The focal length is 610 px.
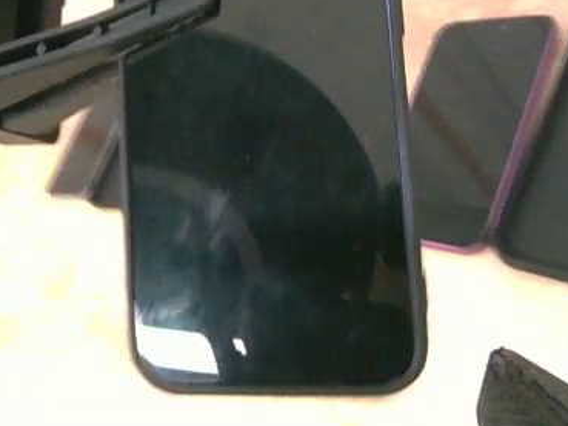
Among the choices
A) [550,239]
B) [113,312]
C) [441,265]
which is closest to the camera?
[550,239]

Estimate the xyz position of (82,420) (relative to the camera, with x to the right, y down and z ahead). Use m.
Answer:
(-0.135, 0.139, 0.400)

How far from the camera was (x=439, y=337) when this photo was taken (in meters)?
0.305

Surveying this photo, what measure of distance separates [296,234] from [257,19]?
2.15 inches

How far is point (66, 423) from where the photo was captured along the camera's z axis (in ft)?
1.335

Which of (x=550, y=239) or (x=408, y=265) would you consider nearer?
(x=408, y=265)

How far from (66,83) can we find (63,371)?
1.054 feet

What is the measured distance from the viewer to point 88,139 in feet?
1.848

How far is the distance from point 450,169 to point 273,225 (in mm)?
217

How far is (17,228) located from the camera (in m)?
0.567

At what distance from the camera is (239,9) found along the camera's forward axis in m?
0.151

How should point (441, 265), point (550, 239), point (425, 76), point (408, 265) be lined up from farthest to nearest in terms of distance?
point (425, 76), point (441, 265), point (550, 239), point (408, 265)

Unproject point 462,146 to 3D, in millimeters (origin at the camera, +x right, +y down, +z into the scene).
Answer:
(97, -37, 344)

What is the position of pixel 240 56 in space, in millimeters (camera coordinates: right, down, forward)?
(-11, -40, 151)

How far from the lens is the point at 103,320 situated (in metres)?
0.437

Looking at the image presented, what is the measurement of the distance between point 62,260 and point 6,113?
0.348 metres

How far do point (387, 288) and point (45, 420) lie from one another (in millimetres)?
362

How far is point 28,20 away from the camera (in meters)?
0.168

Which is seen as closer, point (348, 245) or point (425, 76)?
point (348, 245)

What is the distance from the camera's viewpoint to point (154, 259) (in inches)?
6.04

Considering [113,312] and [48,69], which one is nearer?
[48,69]

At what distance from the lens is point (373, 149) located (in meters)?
0.141

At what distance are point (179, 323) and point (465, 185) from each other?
22.2 cm
